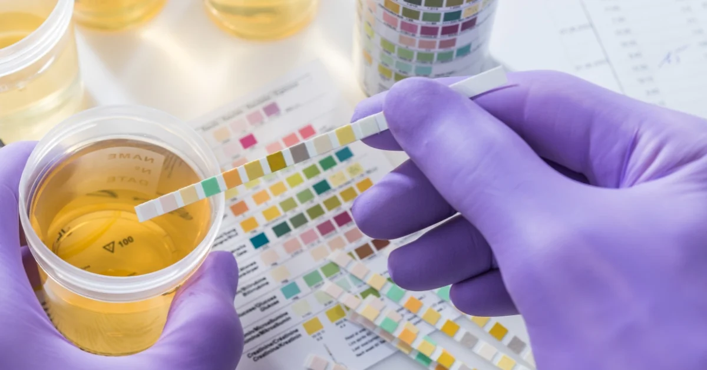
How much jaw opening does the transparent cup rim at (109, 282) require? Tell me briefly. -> The physical width of the transparent cup rim at (109, 282) comes out to 6.0 centimetres.
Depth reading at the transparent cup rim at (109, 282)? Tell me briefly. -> The estimated depth of the transparent cup rim at (109, 282) from the camera is 31.0 centimetres.
